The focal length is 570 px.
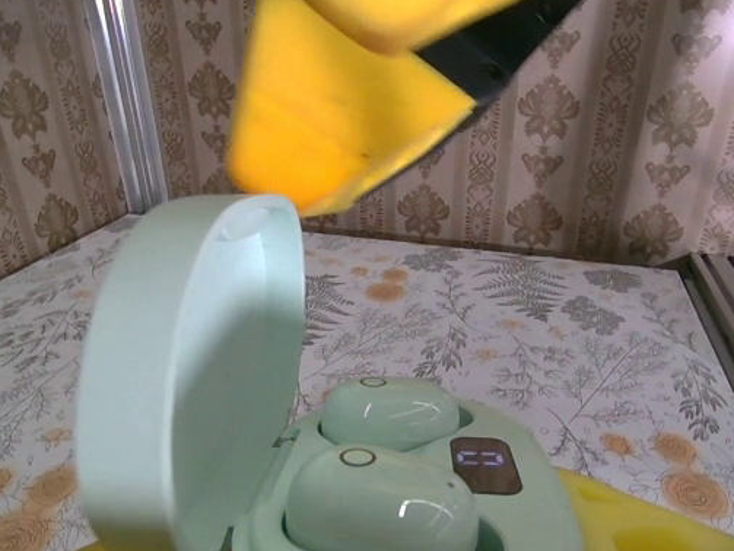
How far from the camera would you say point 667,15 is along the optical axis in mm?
568

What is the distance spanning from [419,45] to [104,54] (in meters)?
0.79

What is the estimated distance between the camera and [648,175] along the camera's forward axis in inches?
25.08

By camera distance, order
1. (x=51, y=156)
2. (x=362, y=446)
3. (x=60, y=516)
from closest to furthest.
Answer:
(x=362, y=446), (x=60, y=516), (x=51, y=156)

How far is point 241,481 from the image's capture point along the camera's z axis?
70 millimetres

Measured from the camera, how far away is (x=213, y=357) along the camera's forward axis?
71 mm

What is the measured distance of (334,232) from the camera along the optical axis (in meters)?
0.79

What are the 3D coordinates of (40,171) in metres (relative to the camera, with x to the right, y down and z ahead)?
(-0.375, -0.119, 0.675)

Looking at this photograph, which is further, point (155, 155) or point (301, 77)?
point (155, 155)

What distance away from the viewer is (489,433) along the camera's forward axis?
3.23 inches

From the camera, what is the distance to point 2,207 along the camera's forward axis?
632mm

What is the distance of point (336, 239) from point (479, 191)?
0.613 feet

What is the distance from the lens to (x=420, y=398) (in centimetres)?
8.6

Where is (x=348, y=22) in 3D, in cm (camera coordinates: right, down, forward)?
(-0.2, -3.0, 6.8)

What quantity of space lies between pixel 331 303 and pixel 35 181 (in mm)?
385

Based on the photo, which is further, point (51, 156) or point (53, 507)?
point (51, 156)

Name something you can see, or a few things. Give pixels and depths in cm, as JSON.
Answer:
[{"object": "small lit display", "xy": [486, 464], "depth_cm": 7.3}]

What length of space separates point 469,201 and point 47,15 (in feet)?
1.73
